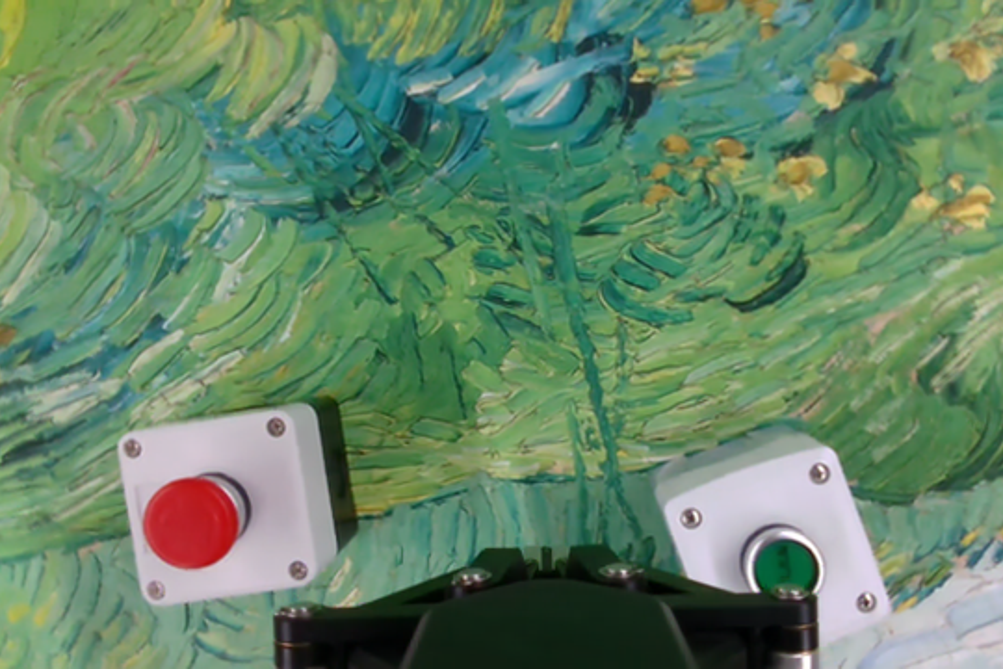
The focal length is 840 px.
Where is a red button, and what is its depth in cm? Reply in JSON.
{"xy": [195, 519], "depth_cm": 32.0}
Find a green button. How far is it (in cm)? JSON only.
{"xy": [786, 564], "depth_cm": 31.9}
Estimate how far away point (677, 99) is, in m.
0.39
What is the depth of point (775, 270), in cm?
39.4
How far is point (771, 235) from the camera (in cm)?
39.4
